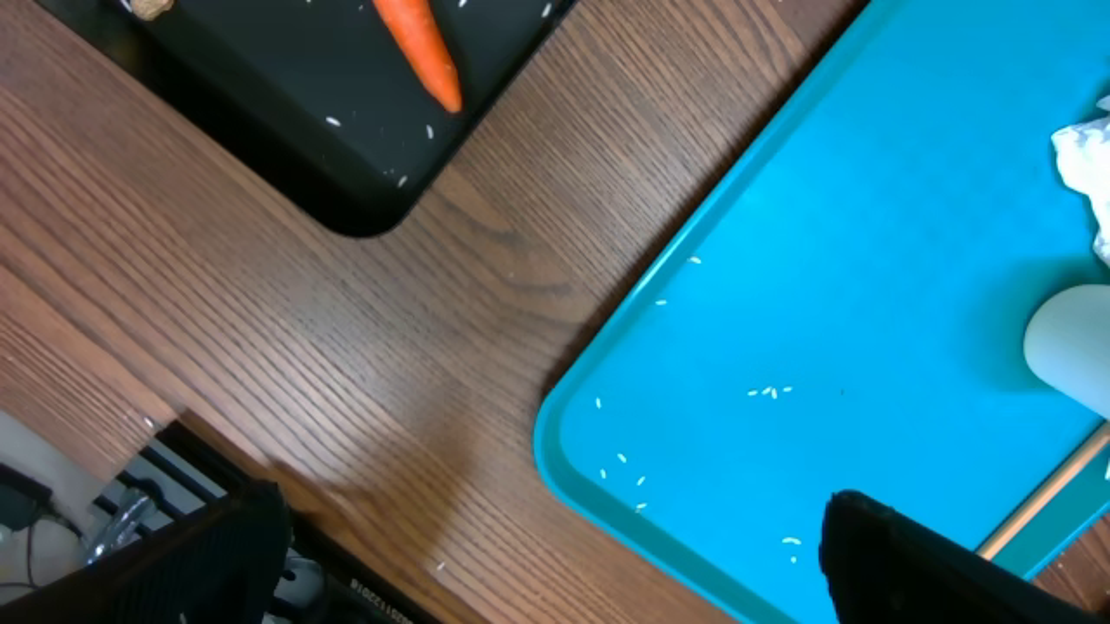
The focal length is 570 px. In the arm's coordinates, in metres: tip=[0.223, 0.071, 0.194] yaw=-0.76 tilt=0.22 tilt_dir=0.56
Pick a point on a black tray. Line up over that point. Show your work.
Black tray: pixel (264, 66)
Going straight down, the gripper lands at: (534, 284)
Offset right in the image ≈ -0.125 m
Offset up in the image ≈ 0.104 m
Image right, in the arm's axes = (cos(yaw), sin(yaw)) = (cos(-0.76), sin(-0.76)) = (0.725, -0.689)
Image up, in the arm's axes = (-sin(yaw), cos(yaw)) = (0.689, 0.725)
Move = offset right * image right + offset up * image up = -0.125 * (0.725, -0.689) + 0.104 * (0.689, 0.725) = (-0.019, 0.162) m
New position = tip + move = (0.223, 0.071) + (-0.019, 0.162) = (0.204, 0.233) m
Distance to move = sqrt((-0.019)^2 + 0.162^2) = 0.163 m
Lined up already (within 0.02 m)? 0.163 >= 0.02, so no
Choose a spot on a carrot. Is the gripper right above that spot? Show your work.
Carrot: pixel (429, 44)
Going straight down, the gripper lands at: (534, 284)
Offset right in the image ≈ -0.045 m
Offset up in the image ≈ 0.110 m
Image right, in the arm's axes = (cos(yaw), sin(yaw)) = (cos(-0.76), sin(-0.76)) = (0.725, -0.689)
Image up, in the arm's axes = (-sin(yaw), cos(yaw)) = (0.689, 0.725)
Move = offset right * image right + offset up * image up = -0.045 * (0.725, -0.689) + 0.110 * (0.689, 0.725) = (0.043, 0.111) m
New position = tip + move = (0.223, 0.071) + (0.043, 0.111) = (0.266, 0.182) m
Distance to move = sqrt(0.043^2 + 0.111^2) = 0.119 m
Lined up (within 0.02 m)? 0.119 >= 0.02, so no
